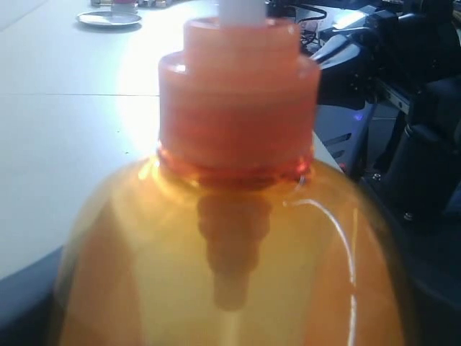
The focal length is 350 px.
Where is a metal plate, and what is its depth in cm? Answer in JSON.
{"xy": [101, 18], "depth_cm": 108.1}
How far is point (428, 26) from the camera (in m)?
0.28
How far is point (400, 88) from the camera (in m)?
0.26
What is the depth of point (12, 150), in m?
0.48
